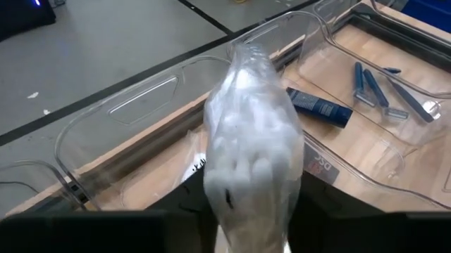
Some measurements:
**is the black tube @ (318, 106) closer to the camera than the white crinkly packet @ (251, 140) or farther? one word please**
farther

**Tell me if the fingertips are on the left or right side of the black tube @ (318, 106) as seen in the image.**
left

